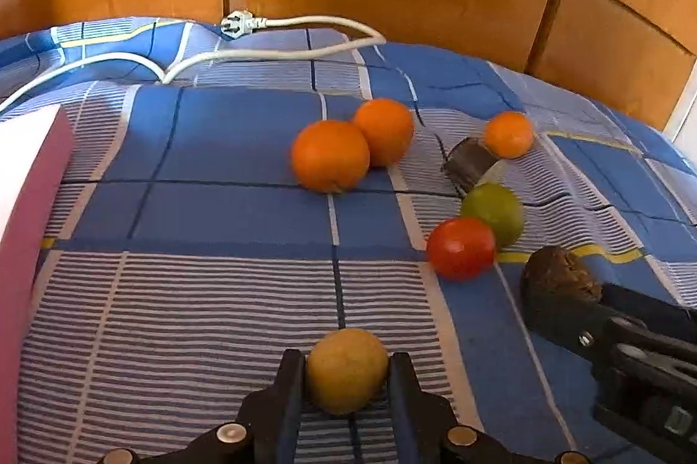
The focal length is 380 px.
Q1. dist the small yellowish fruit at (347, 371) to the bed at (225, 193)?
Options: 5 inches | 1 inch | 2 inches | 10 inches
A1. 5 inches

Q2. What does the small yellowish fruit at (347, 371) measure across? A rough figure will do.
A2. 1 inch

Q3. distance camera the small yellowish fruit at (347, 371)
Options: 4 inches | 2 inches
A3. 4 inches

